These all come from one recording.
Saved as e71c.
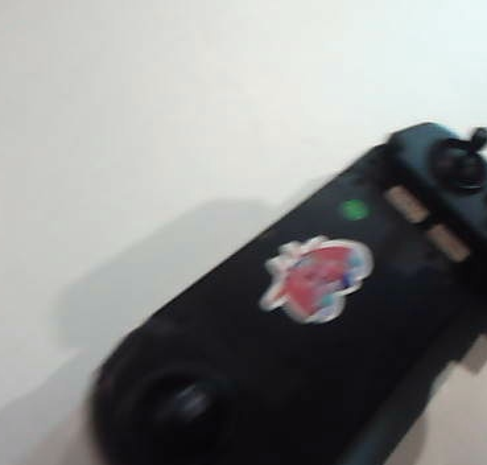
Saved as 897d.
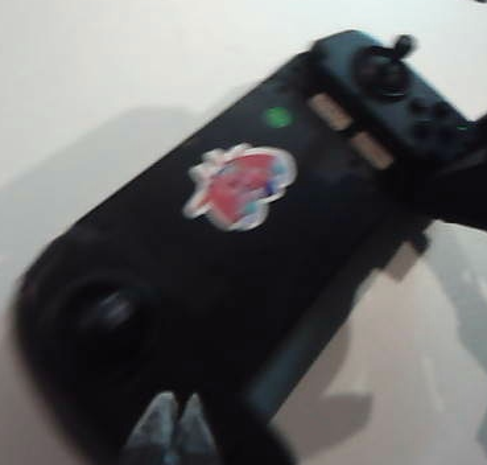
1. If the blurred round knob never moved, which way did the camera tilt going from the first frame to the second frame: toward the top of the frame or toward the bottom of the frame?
toward the bottom of the frame
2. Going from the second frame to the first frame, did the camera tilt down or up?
up
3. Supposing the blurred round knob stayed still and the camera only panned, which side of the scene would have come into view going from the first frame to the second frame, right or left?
right
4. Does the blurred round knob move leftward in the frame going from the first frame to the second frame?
yes
